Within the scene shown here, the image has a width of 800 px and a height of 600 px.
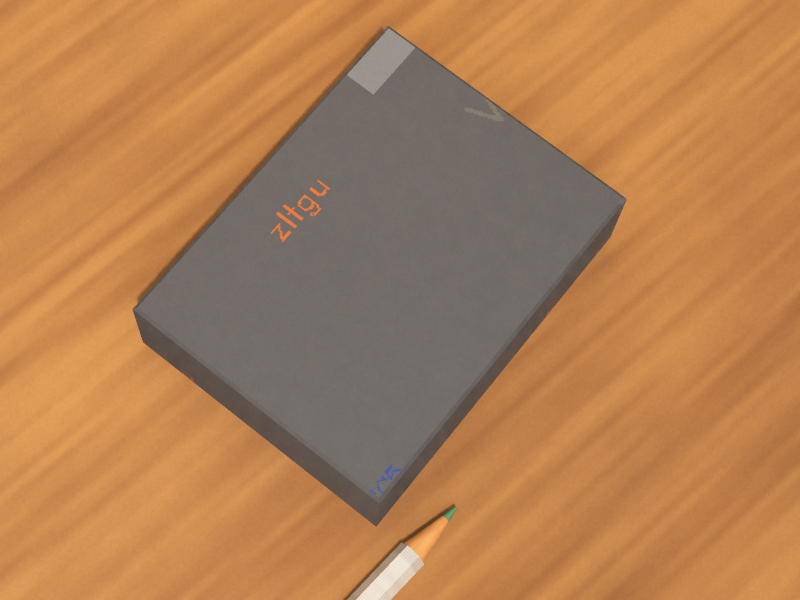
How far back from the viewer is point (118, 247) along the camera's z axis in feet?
1.348

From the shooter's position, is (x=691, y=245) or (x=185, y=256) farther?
(x=691, y=245)

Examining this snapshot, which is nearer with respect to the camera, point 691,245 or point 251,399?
point 251,399

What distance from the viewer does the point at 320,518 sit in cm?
39.2

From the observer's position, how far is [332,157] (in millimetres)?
393

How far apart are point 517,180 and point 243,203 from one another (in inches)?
2.45

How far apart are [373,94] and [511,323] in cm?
6.3

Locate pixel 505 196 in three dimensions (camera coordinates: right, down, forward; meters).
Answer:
(0.024, -0.023, 0.392)

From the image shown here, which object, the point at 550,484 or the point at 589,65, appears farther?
the point at 589,65

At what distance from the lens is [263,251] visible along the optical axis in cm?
38.5

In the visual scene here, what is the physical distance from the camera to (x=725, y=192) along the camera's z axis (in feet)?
1.385

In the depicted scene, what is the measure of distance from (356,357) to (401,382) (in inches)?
0.44

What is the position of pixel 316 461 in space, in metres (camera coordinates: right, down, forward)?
(-0.018, 0.035, 0.377)

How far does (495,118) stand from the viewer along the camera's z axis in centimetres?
39.8

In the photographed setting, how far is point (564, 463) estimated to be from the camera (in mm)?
398

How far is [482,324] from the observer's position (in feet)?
1.251

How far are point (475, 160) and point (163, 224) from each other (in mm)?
77

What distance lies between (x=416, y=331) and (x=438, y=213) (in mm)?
28

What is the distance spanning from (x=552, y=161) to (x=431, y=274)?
0.039 metres

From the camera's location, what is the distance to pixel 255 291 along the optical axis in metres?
0.382

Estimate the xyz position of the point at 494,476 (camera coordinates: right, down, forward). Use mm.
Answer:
(22, 40, 396)
